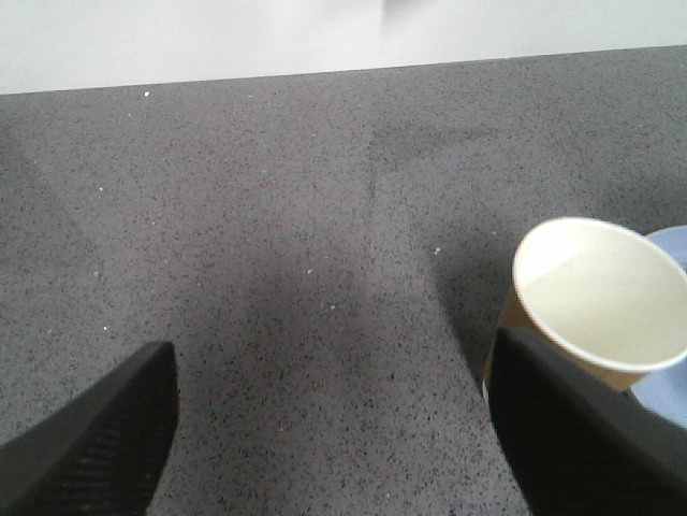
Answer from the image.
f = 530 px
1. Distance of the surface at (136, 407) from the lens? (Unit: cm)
Approximately 8.9 cm
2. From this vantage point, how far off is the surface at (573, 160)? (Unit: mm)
Approximately 516 mm
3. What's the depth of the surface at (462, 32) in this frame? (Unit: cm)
Approximately 59.1 cm
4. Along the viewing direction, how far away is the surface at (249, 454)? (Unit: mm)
Approximately 330 mm
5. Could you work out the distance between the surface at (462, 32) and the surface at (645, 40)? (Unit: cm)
Approximately 23.3 cm
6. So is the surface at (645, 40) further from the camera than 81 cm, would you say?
No
